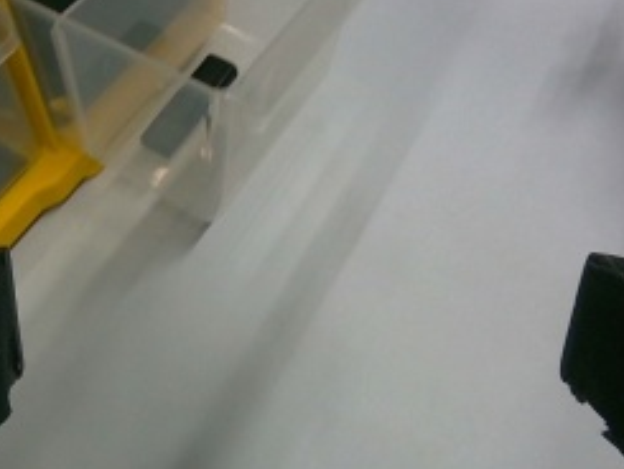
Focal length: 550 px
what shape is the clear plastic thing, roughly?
boxy, with straight sides
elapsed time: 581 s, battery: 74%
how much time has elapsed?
581 s have elapsed.
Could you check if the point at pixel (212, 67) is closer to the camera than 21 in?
yes
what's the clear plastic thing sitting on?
a plain whitish surface
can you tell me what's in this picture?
a pale, mostly empty surface with a clear plastic bin-like object and a yellow piece at the upper left, and dark gripper fingers at the left and right edges.
